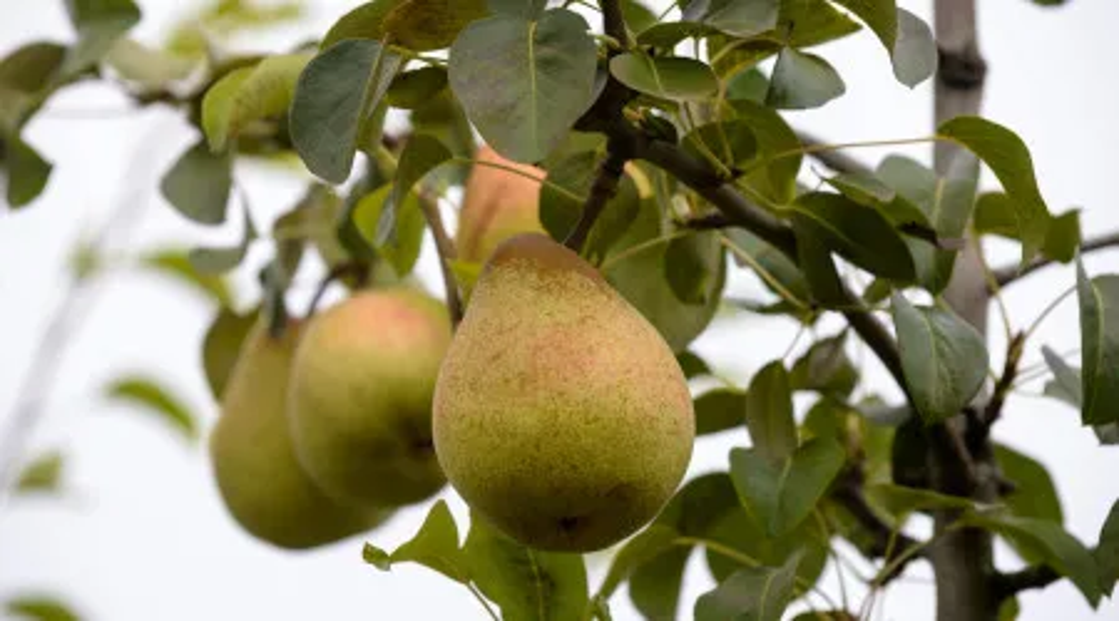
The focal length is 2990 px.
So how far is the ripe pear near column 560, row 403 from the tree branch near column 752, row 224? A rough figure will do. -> About 16 centimeters
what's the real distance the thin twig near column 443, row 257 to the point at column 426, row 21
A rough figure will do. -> About 21 centimeters
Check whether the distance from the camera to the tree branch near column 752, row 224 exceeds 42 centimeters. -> Yes
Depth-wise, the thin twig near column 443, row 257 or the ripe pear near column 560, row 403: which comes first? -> The ripe pear
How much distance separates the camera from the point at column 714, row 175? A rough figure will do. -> About 93 centimeters
